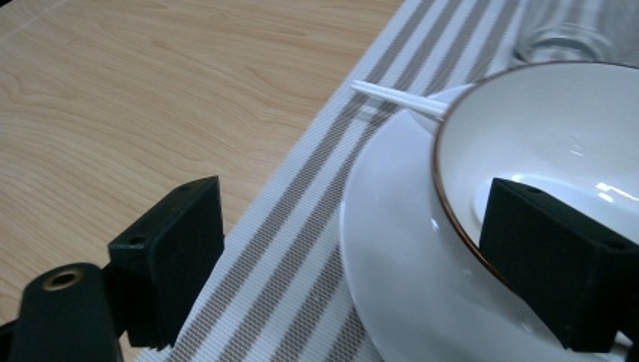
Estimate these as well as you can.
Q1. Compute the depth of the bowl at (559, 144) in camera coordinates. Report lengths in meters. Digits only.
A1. 0.156

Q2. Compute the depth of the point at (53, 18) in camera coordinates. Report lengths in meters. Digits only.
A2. 0.379

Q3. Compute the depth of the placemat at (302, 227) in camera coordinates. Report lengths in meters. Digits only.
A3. 0.191

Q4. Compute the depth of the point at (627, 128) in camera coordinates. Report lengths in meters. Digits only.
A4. 0.142

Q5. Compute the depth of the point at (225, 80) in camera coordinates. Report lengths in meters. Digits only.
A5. 0.275

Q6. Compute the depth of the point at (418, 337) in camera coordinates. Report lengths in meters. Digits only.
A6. 0.143

